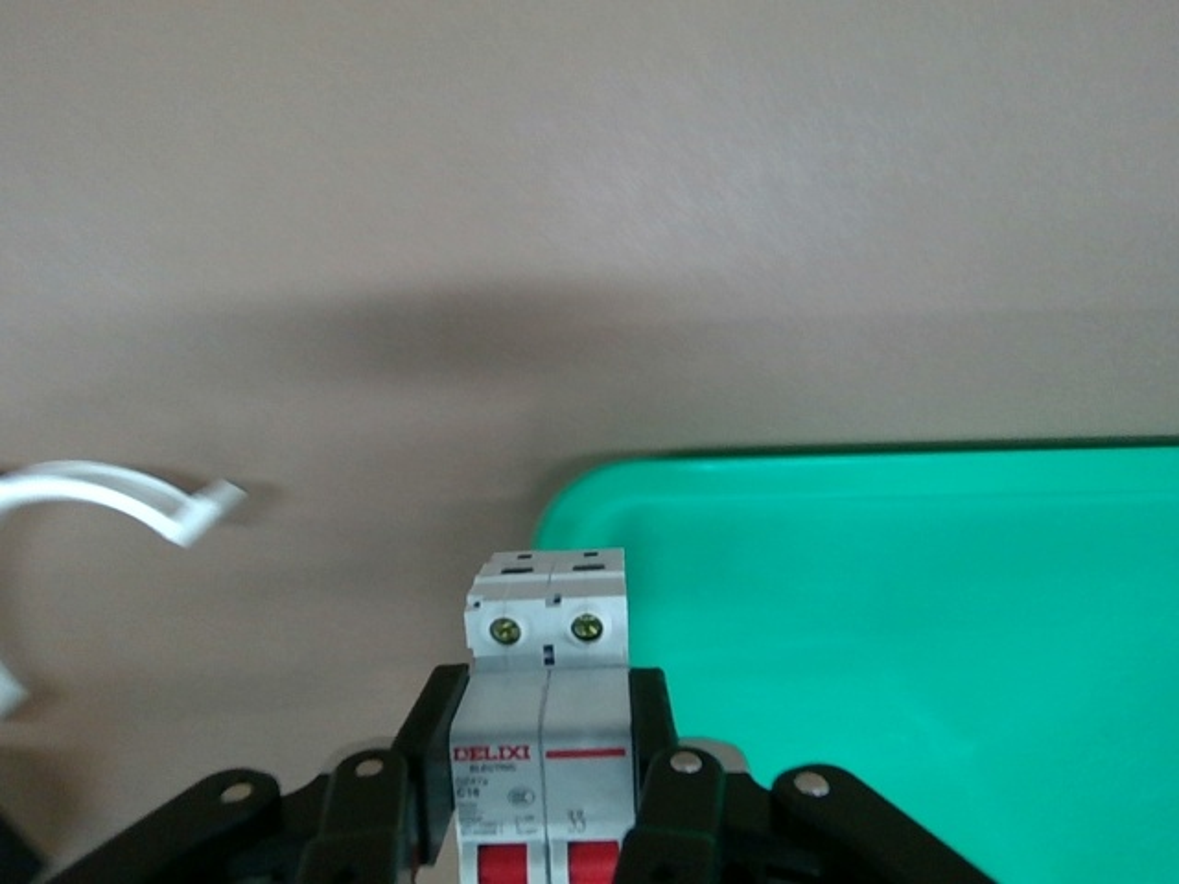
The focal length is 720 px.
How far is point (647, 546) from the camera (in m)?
0.26
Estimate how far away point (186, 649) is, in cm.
28.1
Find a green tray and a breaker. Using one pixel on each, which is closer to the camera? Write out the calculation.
Green tray: at (944, 625), depth ≈ 27.1 cm
Breaker: at (542, 754), depth ≈ 13.8 cm
Compare the depths: 13.8 < 27.1
Closer to the camera: breaker
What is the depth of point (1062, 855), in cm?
29.8
